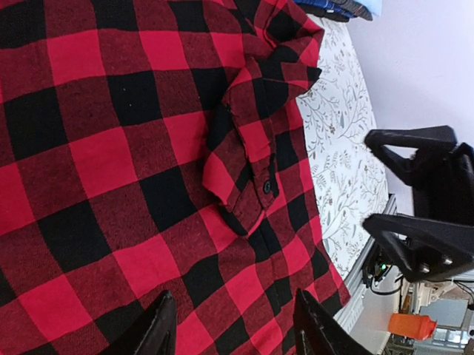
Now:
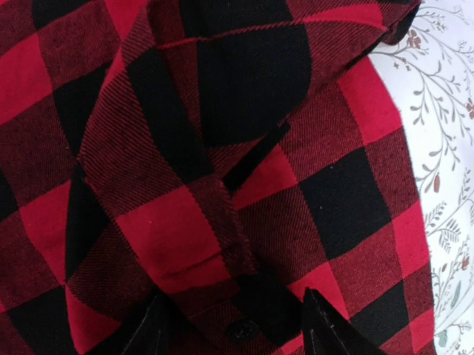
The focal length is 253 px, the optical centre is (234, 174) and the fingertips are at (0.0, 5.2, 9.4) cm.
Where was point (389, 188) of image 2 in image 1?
[297, 148]
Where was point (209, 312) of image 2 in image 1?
[261, 174]
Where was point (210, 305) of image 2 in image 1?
[262, 170]
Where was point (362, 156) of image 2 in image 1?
[288, 134]
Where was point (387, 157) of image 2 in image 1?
[297, 137]
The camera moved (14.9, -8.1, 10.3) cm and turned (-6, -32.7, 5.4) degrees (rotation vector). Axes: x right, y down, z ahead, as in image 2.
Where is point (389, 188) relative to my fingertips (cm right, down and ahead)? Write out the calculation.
In image 1: (297, 148)
Lens distortion: too large to triangulate
Estimated depth ~ 10.9 cm
Right of the camera ~ 7.7 cm
Down from the camera ~ 0.7 cm
From the fingertips = (right, down, depth) - fingertips = (7.7, 0.7, 10.9) - (0.0, 5.2, 9.4) = (7.7, -4.5, 1.5) cm
Between the fingers? no
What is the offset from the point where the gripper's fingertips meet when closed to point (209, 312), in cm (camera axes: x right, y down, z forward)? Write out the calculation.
In image 1: (261, 174)
Lens distortion: significant, but it mostly cancels in the depth
Without the rotation = (261, 174) rotated by (6, 32.7, -5.4) degrees = (436, 131)
Parallax in x = 436 - 209 = 227 px
Pixels from centre = 436 - 234 = 202 px
Depth = (focal length * move right - pixels from centre * move ahead) / parallax = (253 * 14.9 - 202 * 10.3) / 227 = (3769.7 - 2080.6) / 227 = 1689.1 / 227 = 7.4 cm
Right of the camera ~ -0.8 cm
Down from the camera ~ 4.6 cm
From the fingertips = (right, down, depth) - fingertips = (-0.8, 4.6, 7.4) - (0.0, 5.2, 9.4) = (-0.8, -0.6, -2.0) cm
Between the fingers? maybe
